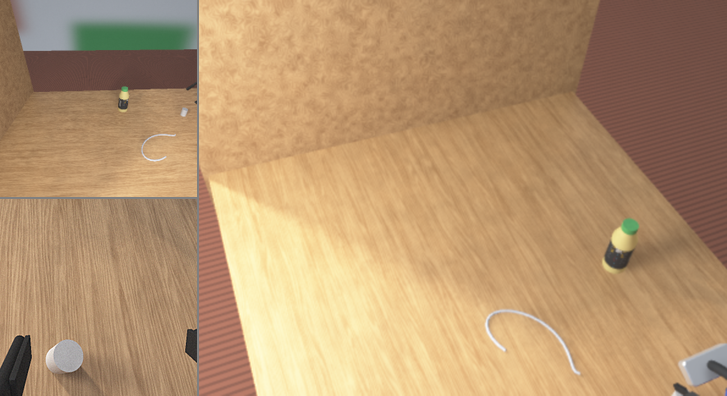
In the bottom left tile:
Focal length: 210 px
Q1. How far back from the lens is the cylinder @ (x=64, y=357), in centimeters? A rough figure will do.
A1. 17

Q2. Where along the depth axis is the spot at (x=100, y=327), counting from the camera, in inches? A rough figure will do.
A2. 9

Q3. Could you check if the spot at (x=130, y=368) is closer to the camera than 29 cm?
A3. yes

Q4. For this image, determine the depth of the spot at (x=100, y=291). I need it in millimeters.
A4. 244

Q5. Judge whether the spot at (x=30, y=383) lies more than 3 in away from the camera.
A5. yes

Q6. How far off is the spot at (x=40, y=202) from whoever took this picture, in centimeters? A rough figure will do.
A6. 26

